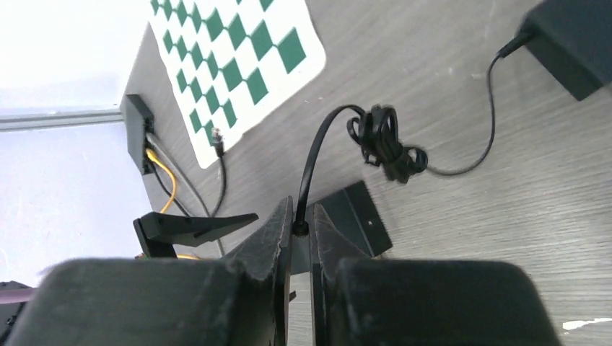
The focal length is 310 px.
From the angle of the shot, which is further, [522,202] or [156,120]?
[156,120]

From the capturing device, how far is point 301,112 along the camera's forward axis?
0.331 m

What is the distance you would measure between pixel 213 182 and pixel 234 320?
50.6 centimetres

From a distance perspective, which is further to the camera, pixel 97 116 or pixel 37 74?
pixel 97 116

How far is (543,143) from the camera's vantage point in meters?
0.185

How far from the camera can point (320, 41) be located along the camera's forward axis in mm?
292

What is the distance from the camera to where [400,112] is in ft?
0.814

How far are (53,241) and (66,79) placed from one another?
37.7 centimetres

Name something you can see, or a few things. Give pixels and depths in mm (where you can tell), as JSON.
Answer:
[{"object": "small black plug", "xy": [298, 229]}, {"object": "switch", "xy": [353, 216], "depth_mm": 270}, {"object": "black adapter", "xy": [570, 44], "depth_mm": 156}]

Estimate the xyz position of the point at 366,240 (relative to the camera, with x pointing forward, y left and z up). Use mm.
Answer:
(266, -50, -57)

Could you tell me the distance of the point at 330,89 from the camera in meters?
0.296

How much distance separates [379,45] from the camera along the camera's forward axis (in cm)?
24.9

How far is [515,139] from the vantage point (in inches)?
7.68

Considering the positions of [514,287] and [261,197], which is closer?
[514,287]

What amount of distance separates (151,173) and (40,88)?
0.960 ft

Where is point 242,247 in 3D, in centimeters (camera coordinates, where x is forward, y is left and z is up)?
(9.1, 1.9, -2.1)

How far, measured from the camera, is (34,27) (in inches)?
20.86

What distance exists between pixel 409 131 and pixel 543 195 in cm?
9.8
